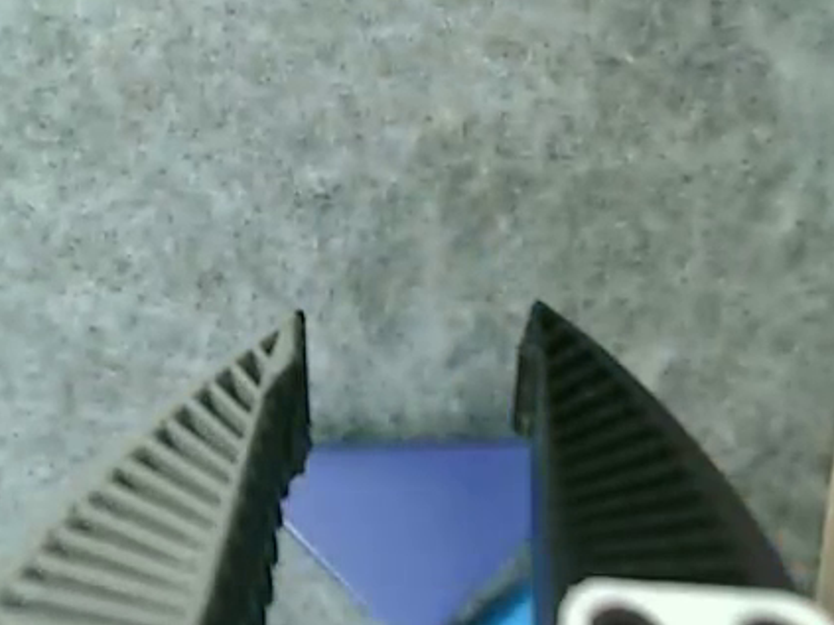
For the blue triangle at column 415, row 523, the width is 3 cm.
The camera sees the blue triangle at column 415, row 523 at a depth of 15 cm.
